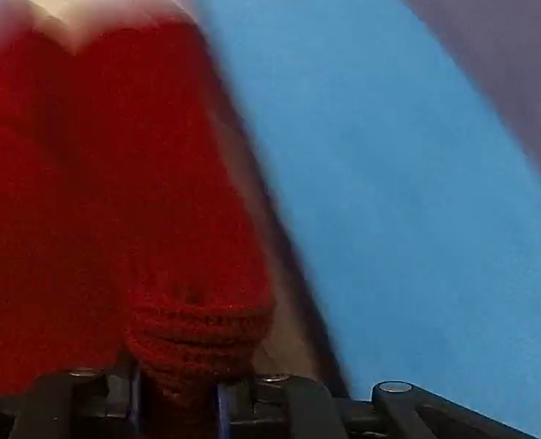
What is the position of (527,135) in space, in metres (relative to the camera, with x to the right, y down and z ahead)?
(0.101, -0.032, 0.197)

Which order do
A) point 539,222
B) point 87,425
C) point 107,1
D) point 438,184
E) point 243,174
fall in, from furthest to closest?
point 107,1
point 243,174
point 438,184
point 539,222
point 87,425

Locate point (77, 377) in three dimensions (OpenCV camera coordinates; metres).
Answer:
(-0.033, 0.028, 0.091)

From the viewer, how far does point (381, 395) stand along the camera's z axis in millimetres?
90

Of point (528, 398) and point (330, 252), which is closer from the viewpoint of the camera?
point (528, 398)

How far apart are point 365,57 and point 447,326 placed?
0.134m

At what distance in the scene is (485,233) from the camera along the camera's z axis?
0.613 feet

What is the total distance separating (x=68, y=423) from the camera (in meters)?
0.075

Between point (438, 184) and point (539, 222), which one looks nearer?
point (539, 222)

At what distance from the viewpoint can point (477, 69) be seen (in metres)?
0.220

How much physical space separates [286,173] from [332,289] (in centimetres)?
6.1

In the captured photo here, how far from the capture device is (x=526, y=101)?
0.204 metres

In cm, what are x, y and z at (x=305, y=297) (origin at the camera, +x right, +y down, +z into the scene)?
(1.4, 2.9, 20.9)

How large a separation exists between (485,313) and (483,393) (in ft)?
0.088

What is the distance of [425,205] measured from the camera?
0.667ft

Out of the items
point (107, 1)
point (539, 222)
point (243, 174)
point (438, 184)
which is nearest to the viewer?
point (539, 222)

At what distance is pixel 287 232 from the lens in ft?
0.745

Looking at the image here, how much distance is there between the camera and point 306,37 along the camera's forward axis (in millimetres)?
277

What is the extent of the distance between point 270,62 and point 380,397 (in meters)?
0.221

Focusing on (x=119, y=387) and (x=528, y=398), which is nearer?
(x=119, y=387)

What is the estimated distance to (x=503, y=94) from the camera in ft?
0.689

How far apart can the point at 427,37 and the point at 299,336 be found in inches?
5.74

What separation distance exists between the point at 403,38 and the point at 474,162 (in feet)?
0.255
